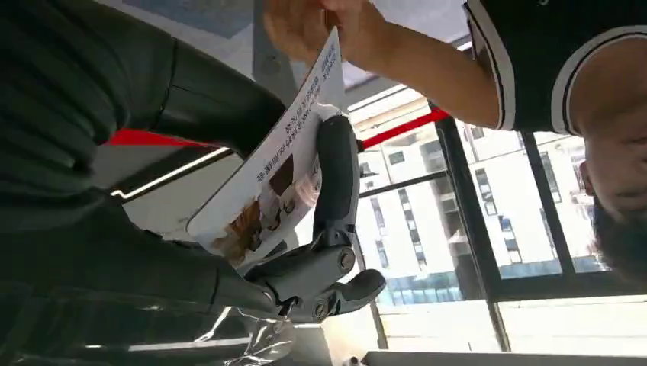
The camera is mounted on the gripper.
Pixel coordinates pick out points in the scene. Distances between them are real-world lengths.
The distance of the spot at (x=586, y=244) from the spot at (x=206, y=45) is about 2.95 metres.
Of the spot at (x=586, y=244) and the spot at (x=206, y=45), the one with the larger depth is the spot at (x=586, y=244).
